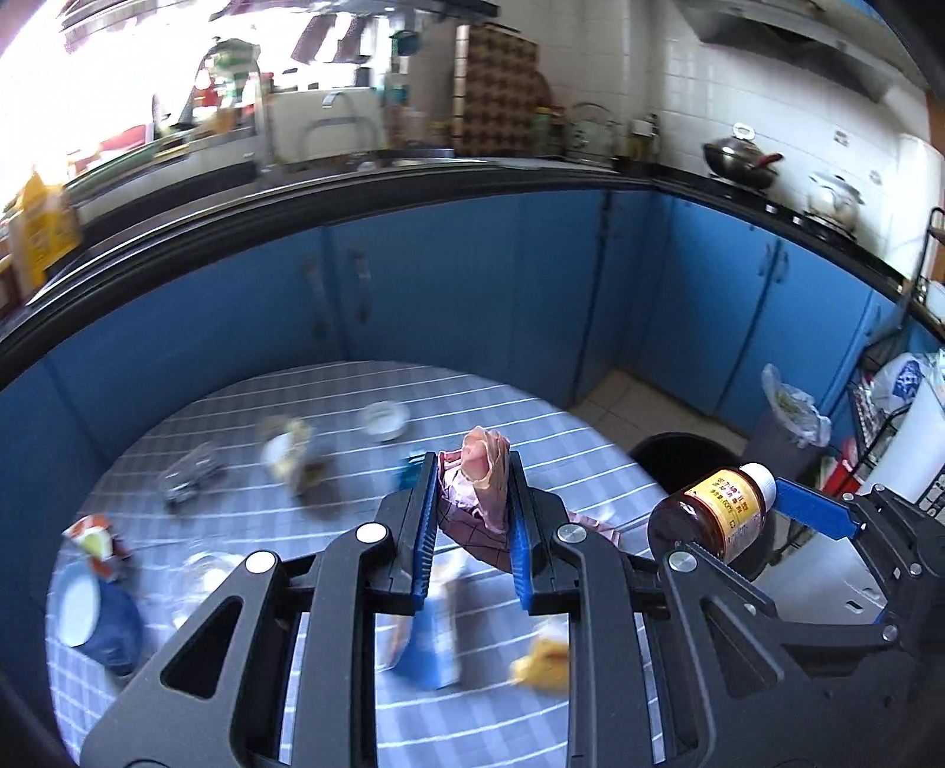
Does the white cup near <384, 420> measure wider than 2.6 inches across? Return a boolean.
false
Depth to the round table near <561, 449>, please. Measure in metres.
about 0.301 metres
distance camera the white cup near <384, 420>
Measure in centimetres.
about 31.3 centimetres
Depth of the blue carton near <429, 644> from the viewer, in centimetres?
about 16.6 centimetres
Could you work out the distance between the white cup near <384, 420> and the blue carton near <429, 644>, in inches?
about 7.6 inches
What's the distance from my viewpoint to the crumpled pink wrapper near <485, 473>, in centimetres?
about 10.1 centimetres
